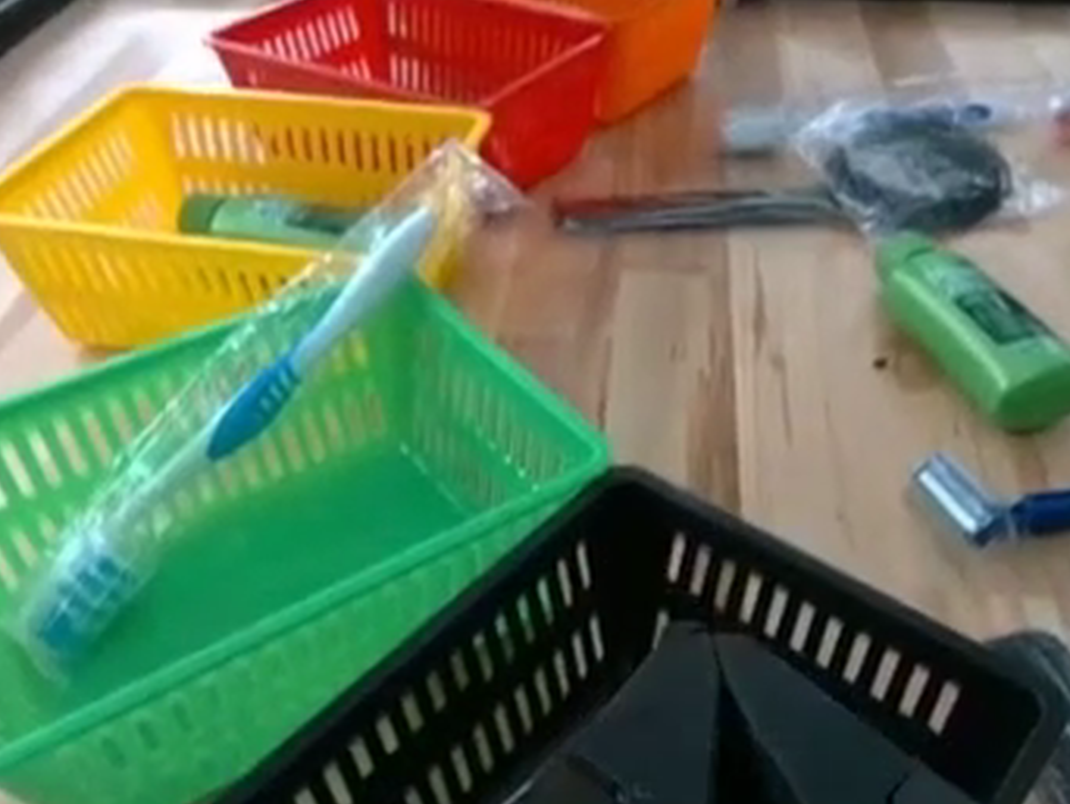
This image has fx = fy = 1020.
<question>From the camera's view, is the claim 'the toothbrush at <89, 586> is not right of the green bottle at <1021, 373>' mistaken?</question>
<answer>No.</answer>
<question>Suppose the camera faces due south. Is the toothbrush at <89, 586> on the east or west side of the green bottle at <1021, 373>?</question>
<answer>East.</answer>
